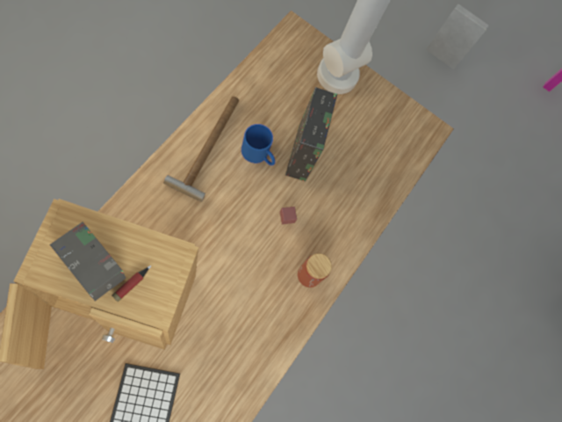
Input: what is distance of the hammer seen at (202, 156) to the camera
Report lengths in meters. Return JSON.
Output: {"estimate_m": 1.44}
Input: Taking depth into account, what's the distance between the hammer seen at (202, 156) and the jar seen at (314, 270)? Report lengths in meters. Return JSON.
Output: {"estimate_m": 0.43}
Input: I want to know how far the spot at (90, 205) is from the camera. Report lengths in meters. Return JSON.
Output: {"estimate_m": 2.02}
Input: If I'm looking through this camera, how far away is the mug seen at (257, 141)? Report lengths in meters. Return JSON.
Output: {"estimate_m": 1.51}
